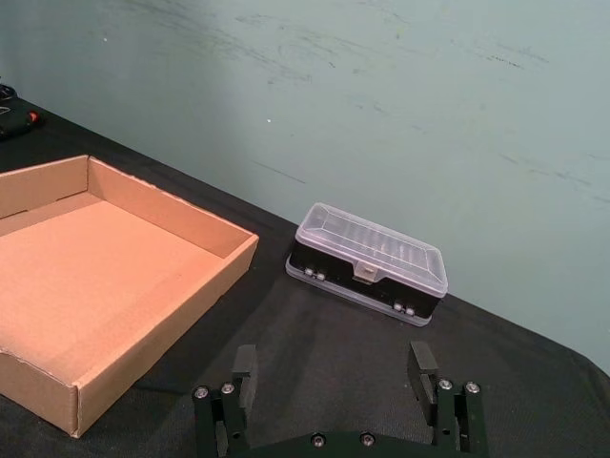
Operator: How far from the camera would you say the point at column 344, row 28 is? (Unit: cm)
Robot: 61.7cm.
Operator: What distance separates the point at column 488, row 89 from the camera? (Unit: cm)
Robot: 57.8cm.
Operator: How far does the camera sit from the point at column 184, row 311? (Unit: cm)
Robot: 25.3cm.
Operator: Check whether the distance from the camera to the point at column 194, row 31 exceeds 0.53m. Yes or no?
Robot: Yes.
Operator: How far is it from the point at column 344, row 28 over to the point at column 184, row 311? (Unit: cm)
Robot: 55.3cm.
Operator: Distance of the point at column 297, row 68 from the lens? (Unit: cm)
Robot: 66.6cm.
